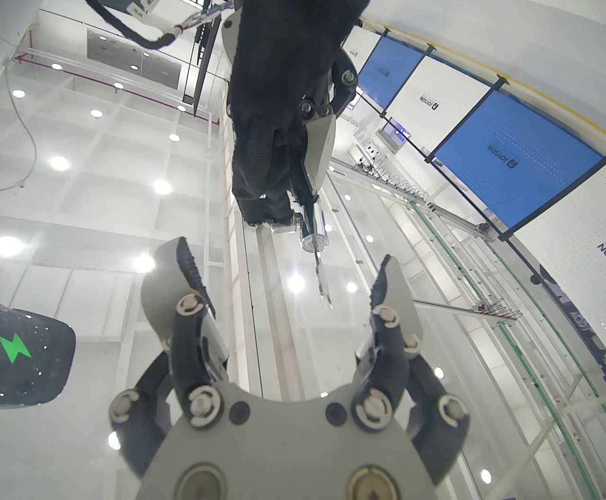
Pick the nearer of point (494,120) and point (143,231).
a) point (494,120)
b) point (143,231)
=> a
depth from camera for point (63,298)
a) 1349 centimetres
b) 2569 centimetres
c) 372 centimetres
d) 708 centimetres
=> c
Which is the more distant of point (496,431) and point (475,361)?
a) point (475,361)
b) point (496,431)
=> a
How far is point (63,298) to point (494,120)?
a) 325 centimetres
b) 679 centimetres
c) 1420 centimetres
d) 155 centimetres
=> b
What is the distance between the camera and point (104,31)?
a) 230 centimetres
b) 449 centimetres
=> b
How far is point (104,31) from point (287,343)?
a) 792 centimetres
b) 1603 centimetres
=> a
